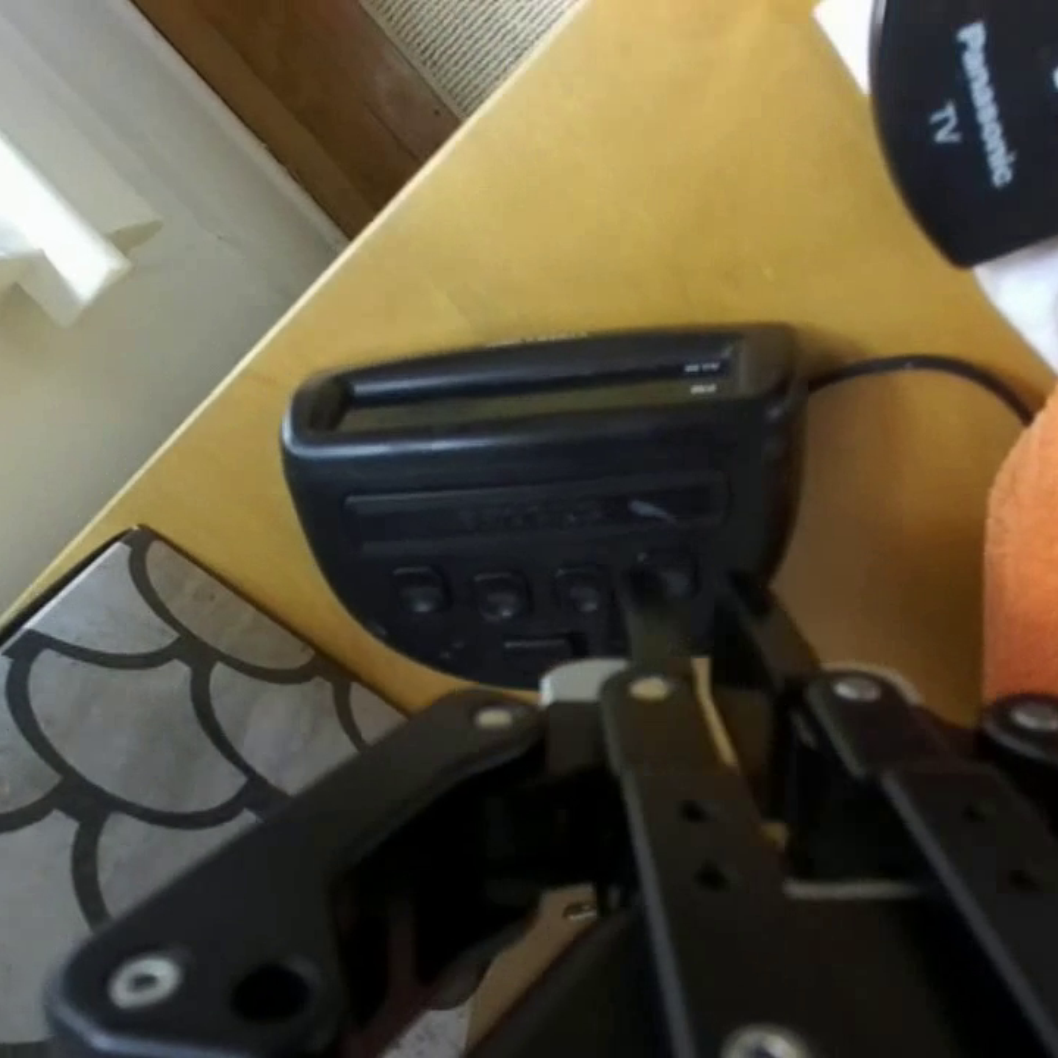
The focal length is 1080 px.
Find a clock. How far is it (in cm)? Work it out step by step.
Pixel: (538, 463)
Edge pixels: (309, 542), (799, 482)
Size in pixels = √((799 − 309)² + (542 − 482)²) = 494 px
True size ≈ 9.1 cm
Distance from the camera = focal length × true size ÷ size in pixels = 1080 × 9.1 ÷ 494 = 19.9 cm
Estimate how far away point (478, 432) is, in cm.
19.1
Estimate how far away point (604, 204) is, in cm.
21.5
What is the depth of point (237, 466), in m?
0.246
